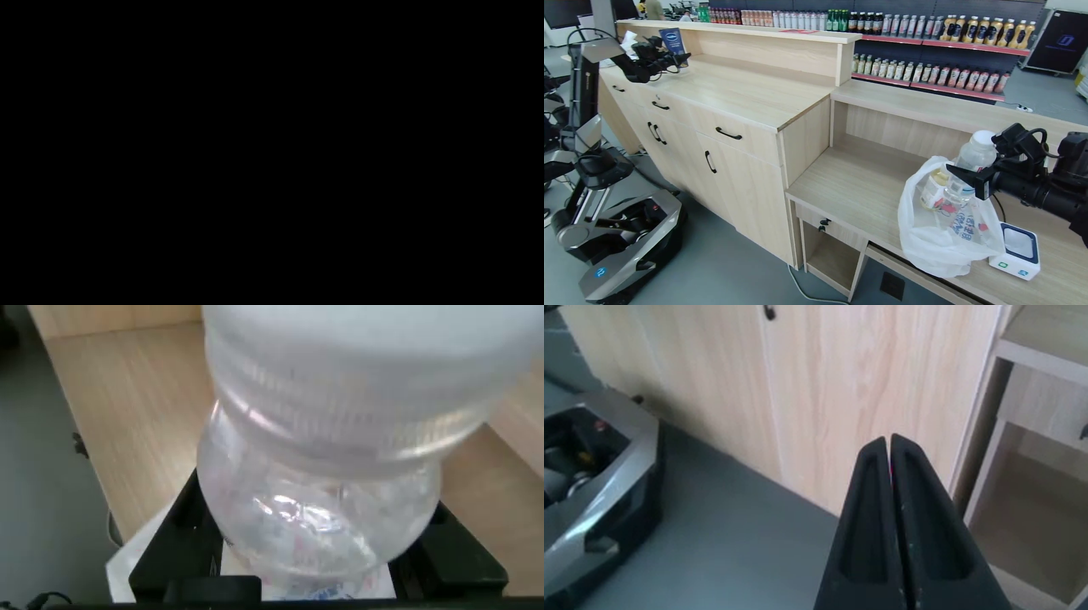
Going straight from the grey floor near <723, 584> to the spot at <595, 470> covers 39.9 centimeters.
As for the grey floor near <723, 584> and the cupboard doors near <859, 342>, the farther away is the grey floor.
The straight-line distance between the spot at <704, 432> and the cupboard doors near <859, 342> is 61.3 centimeters.
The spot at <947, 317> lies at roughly 59.4 centimeters from the camera.
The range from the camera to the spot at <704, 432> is 118.8 centimeters.
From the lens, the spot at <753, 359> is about 87.9 centimeters away.
